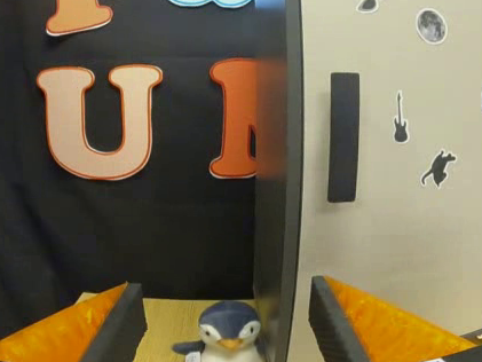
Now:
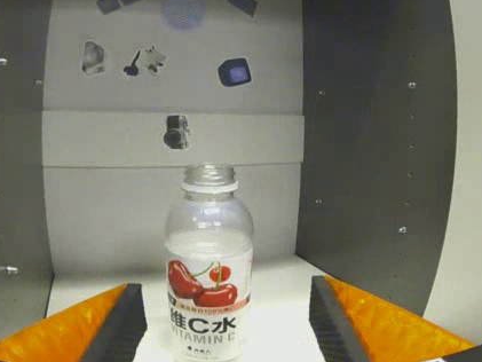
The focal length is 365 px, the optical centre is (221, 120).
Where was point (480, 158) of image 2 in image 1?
out of view
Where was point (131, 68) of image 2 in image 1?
hidden
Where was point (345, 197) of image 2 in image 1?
hidden
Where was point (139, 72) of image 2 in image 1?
hidden
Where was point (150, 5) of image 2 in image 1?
hidden
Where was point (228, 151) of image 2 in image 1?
hidden
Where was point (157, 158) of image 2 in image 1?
hidden
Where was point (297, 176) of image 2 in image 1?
hidden
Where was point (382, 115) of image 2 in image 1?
hidden
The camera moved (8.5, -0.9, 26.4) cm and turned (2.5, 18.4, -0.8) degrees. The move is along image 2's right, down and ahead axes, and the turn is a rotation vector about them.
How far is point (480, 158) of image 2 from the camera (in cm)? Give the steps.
Match in image 1: out of view, so can't triangulate
Estimated depth ≈ 24.1 cm
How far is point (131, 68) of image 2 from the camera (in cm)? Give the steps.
Match in image 1: hidden, so can't triangulate
Estimated depth ≈ 44.6 cm
